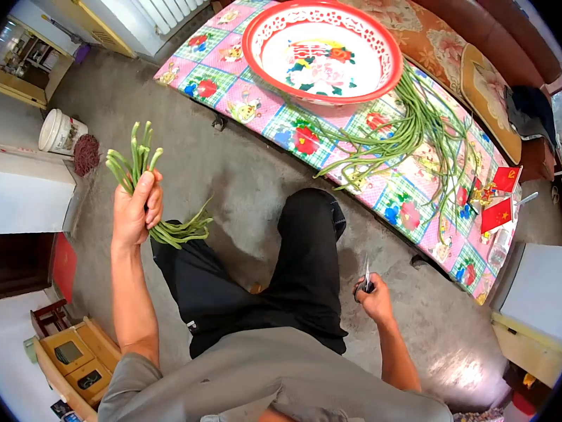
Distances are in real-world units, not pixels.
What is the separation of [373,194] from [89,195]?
5.136 ft

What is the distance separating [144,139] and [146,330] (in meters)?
0.34

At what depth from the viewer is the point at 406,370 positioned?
316 mm

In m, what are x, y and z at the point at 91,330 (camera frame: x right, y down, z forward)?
(-1.356, 0.870, 0.911)

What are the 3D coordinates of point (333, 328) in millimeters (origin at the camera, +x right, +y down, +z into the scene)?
(129, 286, 460)

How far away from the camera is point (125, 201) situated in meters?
0.26

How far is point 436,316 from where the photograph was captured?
884mm

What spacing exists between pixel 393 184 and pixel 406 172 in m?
0.05

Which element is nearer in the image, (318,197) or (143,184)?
(143,184)

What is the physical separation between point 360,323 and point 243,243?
0.70 m

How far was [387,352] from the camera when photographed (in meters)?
0.37

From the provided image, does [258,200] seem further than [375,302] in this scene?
Yes

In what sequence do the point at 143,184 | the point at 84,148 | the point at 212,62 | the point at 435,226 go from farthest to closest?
the point at 84,148 → the point at 212,62 → the point at 435,226 → the point at 143,184

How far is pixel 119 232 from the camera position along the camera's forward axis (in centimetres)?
26.0

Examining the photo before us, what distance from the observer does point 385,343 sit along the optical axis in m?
0.39

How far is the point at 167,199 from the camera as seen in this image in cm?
100.0

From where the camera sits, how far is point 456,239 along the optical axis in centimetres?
42.3

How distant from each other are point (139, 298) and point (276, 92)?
1.730 ft

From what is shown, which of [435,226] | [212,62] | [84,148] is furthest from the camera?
[84,148]

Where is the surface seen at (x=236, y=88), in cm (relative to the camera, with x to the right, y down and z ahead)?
(-10.7, -30.5, 46.6)

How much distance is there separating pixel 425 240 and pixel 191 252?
0.59 meters

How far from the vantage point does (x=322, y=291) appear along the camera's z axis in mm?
462

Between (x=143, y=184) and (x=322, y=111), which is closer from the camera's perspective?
(x=143, y=184)
